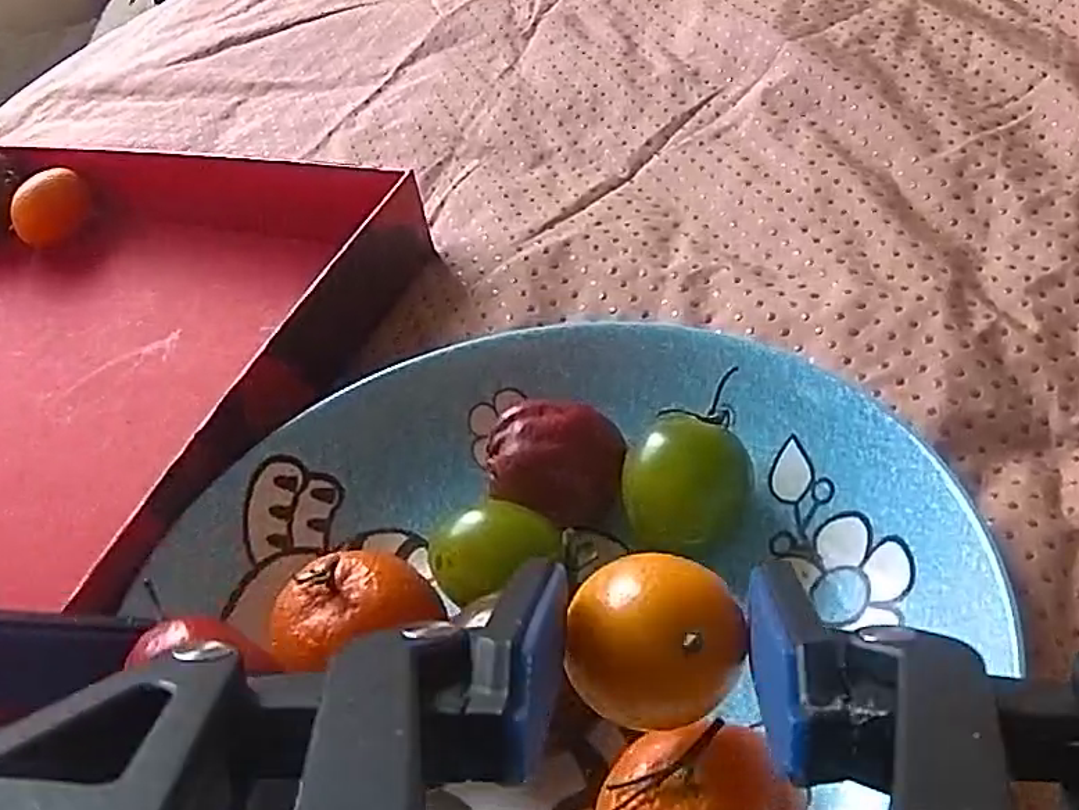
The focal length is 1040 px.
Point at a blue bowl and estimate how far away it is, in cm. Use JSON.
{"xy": [886, 540], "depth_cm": 22.6}
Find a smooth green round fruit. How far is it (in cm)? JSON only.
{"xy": [479, 547], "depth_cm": 22.7}
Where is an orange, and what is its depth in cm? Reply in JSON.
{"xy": [656, 627], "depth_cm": 13.0}
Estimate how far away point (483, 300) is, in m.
0.317
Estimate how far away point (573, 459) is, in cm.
24.2
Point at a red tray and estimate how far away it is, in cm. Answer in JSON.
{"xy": [17, 402], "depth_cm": 31.9}
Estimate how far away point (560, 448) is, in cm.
24.2
